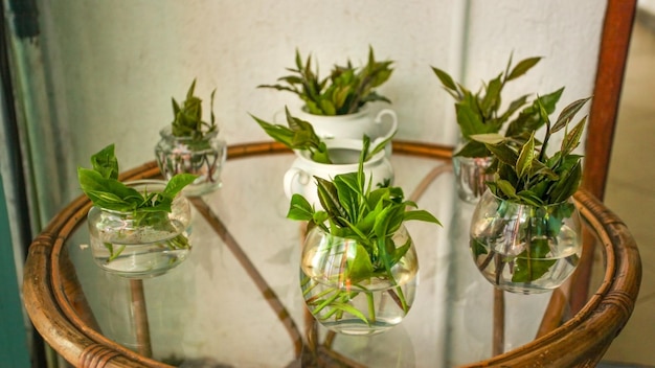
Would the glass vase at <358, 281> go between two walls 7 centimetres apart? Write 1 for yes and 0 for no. 0
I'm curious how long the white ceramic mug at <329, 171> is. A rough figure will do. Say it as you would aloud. eleven centimetres
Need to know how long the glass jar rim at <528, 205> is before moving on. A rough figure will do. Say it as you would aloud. nine centimetres
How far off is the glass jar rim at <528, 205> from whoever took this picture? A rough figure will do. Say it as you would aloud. one hundred five centimetres
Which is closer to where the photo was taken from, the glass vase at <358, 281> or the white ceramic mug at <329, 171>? the glass vase
